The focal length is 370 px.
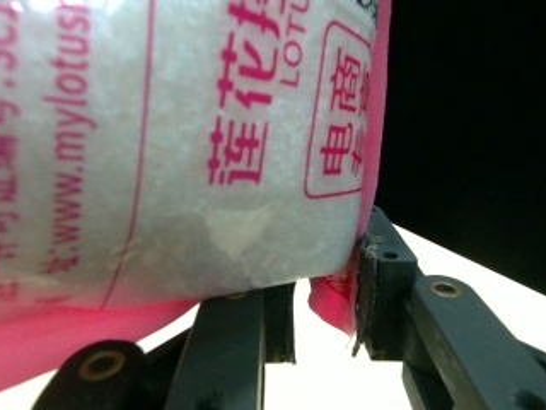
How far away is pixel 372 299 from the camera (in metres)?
0.08

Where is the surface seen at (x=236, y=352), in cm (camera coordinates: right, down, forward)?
(-0.6, 2.3, 5.8)

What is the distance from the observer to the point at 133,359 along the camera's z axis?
58 mm

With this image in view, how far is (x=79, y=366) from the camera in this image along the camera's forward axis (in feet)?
0.18

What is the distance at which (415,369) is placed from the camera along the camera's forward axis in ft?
0.24

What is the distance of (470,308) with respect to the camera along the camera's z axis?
6.6 cm

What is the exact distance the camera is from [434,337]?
2.50 inches

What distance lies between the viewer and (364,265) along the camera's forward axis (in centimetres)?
8.0

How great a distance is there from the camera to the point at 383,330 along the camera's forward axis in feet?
0.26

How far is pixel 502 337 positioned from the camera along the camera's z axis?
0.06m
